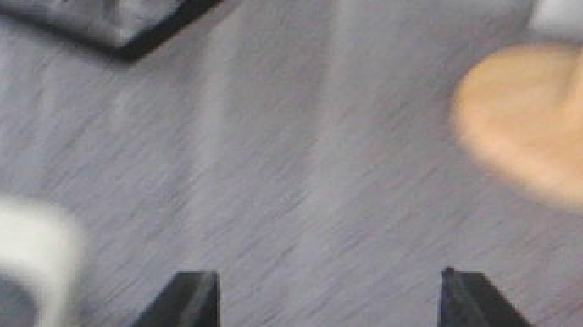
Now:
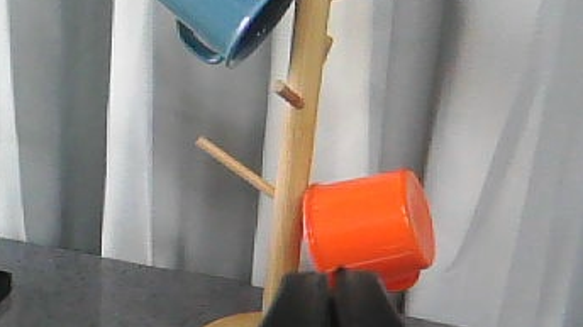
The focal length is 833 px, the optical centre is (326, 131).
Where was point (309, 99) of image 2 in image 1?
out of view
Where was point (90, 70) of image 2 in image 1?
out of view
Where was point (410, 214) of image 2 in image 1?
out of view
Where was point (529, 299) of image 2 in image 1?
out of view
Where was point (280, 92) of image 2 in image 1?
out of view
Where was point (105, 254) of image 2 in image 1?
out of view
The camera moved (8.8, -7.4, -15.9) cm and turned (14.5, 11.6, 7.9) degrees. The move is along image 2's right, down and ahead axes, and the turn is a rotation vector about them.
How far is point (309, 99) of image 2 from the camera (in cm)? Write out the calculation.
Match in image 1: out of view, so can't triangulate
Estimated depth ≈ 53.0 cm
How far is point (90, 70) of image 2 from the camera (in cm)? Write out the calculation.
Match in image 1: out of view, so can't triangulate
Estimated depth ≈ 71.5 cm
